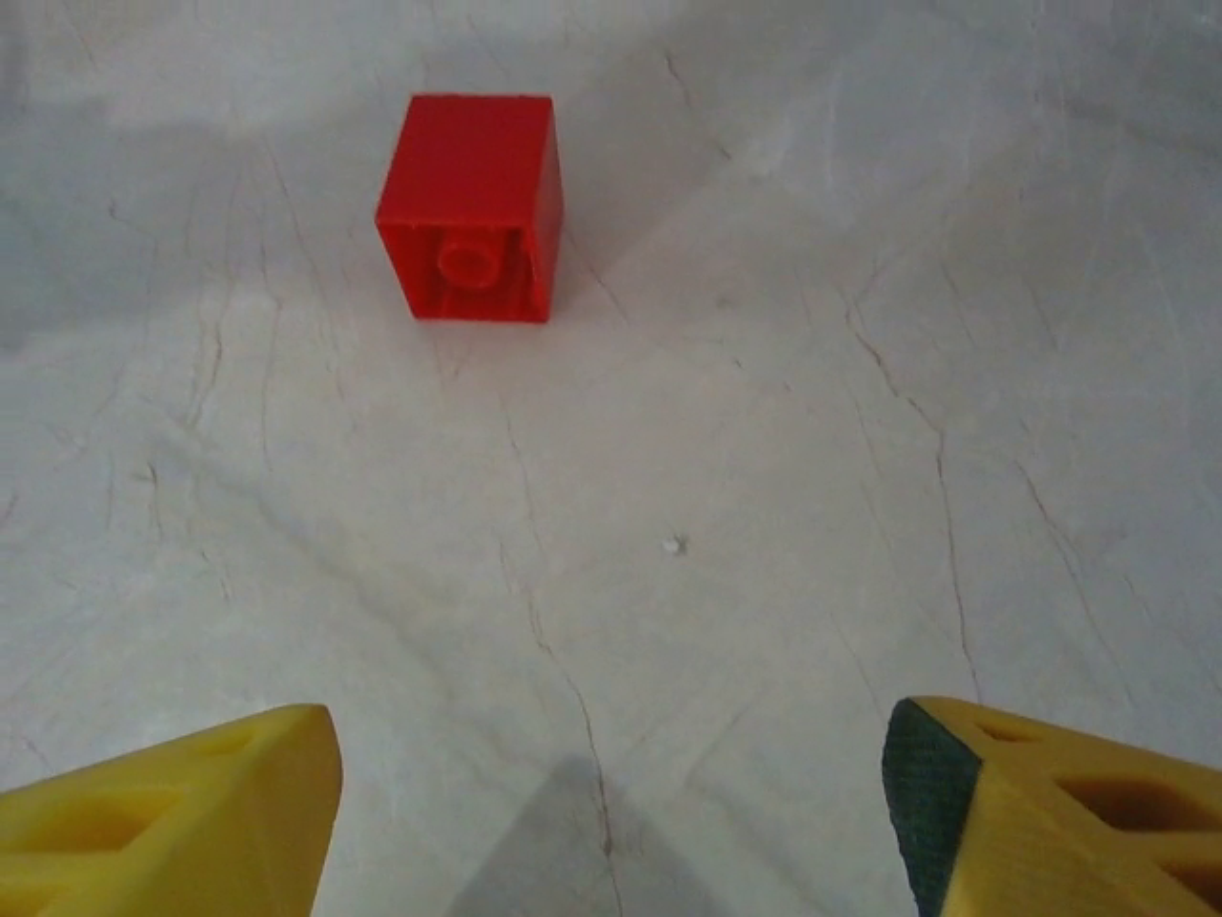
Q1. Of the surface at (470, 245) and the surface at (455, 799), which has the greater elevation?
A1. The surface at (470, 245).

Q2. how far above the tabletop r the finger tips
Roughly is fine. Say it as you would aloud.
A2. Four centimetres.

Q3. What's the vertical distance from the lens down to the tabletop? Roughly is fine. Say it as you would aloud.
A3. Fourteen centimetres.

